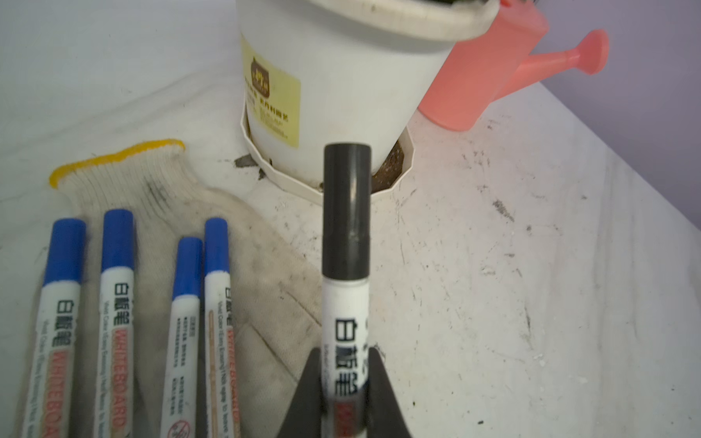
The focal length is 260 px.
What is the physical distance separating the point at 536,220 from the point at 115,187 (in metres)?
0.38

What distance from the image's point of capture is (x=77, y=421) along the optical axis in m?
0.12

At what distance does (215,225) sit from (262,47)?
10.2 centimetres

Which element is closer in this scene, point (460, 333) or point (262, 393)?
point (262, 393)

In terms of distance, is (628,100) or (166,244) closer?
(166,244)

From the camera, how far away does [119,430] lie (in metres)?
0.11

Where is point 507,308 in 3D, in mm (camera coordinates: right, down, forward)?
(130, 70, 222)

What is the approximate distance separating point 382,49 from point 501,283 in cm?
20.6

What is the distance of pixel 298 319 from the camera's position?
166 millimetres

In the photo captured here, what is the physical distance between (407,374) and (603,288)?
239 mm

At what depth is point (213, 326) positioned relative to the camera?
5.54 inches

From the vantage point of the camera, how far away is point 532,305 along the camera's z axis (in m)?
0.23

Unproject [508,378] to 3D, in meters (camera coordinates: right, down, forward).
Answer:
(0.113, 0.106, 0.192)

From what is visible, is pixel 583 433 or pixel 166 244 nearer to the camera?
pixel 166 244

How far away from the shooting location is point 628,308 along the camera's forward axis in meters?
0.27

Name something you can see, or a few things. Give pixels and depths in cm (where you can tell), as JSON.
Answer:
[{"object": "plant pot", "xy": [343, 65], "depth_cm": 12.6}, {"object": "saucer", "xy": [404, 175]}, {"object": "black-capped pen", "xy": [346, 308]}, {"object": "white work glove", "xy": [156, 195], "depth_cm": 17.4}]

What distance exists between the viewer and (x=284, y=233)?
19.8cm

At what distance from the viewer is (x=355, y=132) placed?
0.540ft
